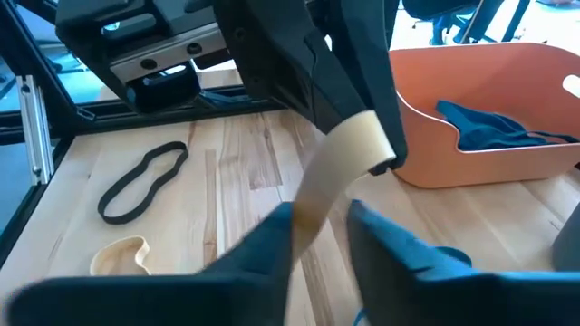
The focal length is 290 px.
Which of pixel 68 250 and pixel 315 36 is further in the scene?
pixel 68 250

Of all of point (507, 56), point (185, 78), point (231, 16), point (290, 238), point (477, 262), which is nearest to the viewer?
point (290, 238)

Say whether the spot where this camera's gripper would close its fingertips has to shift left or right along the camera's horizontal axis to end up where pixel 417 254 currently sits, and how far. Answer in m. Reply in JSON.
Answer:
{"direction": "right", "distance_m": 0.017}

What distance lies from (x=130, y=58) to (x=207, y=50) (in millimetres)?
32

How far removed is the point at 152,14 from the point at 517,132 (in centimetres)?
45.2

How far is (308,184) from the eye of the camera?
0.310ft

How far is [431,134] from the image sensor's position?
0.310 m

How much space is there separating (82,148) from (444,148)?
1.683ft

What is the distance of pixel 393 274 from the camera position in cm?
6.5

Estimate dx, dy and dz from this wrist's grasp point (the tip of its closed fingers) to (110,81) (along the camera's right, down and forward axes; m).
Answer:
(-0.089, -0.053, 0.014)

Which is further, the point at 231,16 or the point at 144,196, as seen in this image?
the point at 144,196

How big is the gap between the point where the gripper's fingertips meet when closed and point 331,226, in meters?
0.243

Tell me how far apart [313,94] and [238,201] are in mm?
291

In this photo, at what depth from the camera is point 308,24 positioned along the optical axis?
102mm

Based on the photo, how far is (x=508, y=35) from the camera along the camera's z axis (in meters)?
2.794

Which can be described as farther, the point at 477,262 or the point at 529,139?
the point at 529,139

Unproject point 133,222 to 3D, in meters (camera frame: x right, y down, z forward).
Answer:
(-0.195, 0.071, 0.352)

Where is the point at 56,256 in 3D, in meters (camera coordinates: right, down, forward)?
(-0.261, 0.102, 0.318)

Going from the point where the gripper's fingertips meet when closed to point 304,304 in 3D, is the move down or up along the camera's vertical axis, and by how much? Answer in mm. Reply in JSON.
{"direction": "down", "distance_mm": 117}

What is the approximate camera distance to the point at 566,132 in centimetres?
40.1

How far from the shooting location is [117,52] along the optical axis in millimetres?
124

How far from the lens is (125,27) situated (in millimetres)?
120

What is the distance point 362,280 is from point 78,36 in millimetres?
132

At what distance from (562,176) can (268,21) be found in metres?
0.480

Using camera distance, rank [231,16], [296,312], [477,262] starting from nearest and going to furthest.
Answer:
[231,16]
[296,312]
[477,262]

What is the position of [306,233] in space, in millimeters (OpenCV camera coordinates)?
(4, 23, 97)

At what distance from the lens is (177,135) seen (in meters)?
0.476
